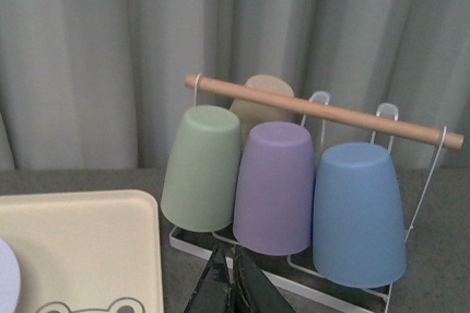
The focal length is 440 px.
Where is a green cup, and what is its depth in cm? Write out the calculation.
Pixel: (202, 170)
Edge pixels: (193, 231), (211, 105)
Apparent size = √((211 − 193)² + (231 − 105)²) = 127 px
Real size ≈ 12.3 cm
Distance = focal length × real size / apparent size = 440 × 12.3 / 127 = 42.6 cm
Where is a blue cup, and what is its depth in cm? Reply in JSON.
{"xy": [359, 212], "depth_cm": 33.7}
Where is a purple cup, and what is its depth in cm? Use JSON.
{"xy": [274, 189], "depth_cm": 36.6}
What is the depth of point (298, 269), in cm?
44.3
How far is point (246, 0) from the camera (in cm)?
53.4
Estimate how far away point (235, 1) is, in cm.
54.0
